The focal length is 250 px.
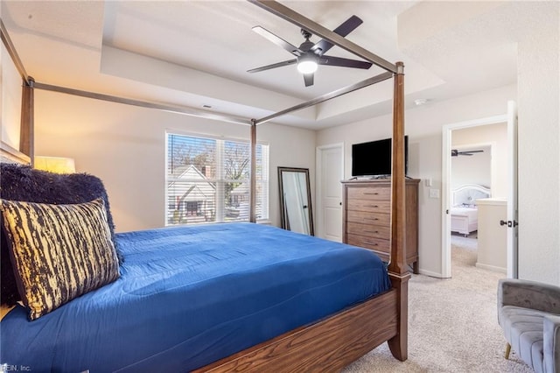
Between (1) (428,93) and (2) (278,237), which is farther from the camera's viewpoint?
(1) (428,93)

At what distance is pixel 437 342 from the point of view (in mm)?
1994

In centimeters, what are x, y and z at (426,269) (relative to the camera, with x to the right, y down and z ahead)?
(211, 119, 366)

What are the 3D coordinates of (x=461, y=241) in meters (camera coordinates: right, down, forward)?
(4.11, 1.24, 5.75)

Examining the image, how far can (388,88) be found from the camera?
3508mm

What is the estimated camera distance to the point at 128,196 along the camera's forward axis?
336cm

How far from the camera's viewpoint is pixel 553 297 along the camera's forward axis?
163cm

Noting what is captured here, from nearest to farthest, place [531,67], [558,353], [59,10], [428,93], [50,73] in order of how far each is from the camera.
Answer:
[558,353] < [59,10] < [531,67] < [50,73] < [428,93]

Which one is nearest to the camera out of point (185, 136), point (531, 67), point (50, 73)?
point (531, 67)

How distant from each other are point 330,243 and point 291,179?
3.19 m

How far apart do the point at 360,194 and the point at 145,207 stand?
310 cm

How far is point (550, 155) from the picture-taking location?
6.26 feet

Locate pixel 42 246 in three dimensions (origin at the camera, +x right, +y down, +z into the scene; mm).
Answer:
(-818, 206, 875)

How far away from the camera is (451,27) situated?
1920 millimetres

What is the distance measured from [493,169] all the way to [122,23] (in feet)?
24.8

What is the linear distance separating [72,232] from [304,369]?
1.25m

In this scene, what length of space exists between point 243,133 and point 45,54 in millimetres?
2621

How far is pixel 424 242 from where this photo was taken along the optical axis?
3.69 metres

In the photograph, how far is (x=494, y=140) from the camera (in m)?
5.75

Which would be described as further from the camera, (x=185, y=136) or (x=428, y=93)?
(x=185, y=136)

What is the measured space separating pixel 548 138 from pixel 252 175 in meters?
2.77

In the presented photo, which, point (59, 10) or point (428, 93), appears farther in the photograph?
point (428, 93)

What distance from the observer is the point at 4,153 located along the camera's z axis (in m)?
1.55
